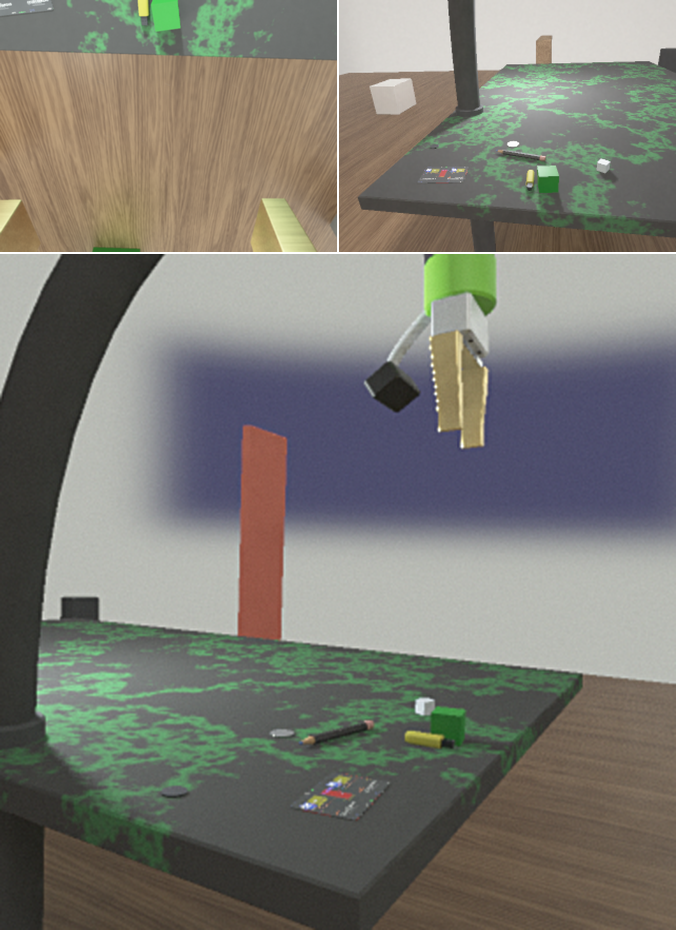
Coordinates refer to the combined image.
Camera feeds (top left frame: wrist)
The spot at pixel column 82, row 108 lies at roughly 114.5 cm from the camera.
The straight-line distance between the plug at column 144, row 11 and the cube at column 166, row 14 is 3.5 cm.
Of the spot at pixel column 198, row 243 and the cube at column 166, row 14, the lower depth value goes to the cube at column 166, row 14.
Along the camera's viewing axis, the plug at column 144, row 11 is 33.7 cm out.
